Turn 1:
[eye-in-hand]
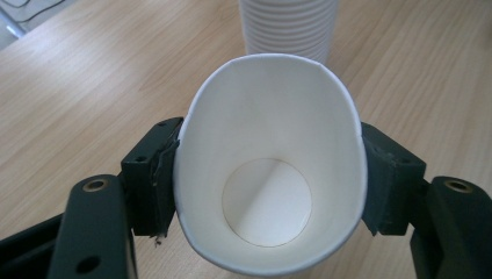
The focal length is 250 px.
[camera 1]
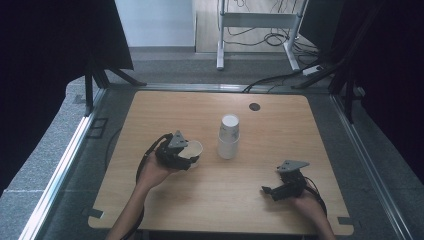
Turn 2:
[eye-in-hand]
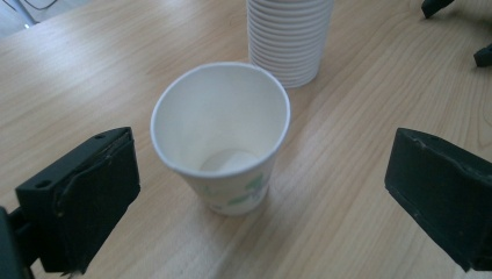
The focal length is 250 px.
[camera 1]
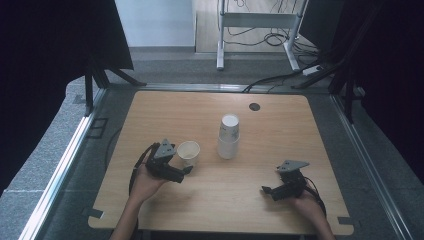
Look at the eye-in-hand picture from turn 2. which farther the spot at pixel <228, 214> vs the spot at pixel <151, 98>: The spot at pixel <151, 98>.
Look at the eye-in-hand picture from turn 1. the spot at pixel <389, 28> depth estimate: 9.9 inches.
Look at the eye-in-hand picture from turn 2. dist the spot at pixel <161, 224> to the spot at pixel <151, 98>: 5.1 inches.
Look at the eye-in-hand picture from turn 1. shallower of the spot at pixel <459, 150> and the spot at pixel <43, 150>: The spot at pixel <459, 150>.
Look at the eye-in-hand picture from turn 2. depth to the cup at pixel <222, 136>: 7.6 inches.
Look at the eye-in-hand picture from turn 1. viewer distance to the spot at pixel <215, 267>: 6.5 inches.
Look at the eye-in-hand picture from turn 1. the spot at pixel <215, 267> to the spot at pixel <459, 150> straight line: 7.6 inches.
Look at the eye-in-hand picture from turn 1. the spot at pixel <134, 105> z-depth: 9.5 inches.
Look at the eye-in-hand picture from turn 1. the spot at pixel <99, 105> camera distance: 9.7 inches.
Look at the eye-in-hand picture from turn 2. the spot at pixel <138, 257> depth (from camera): 6.4 inches.
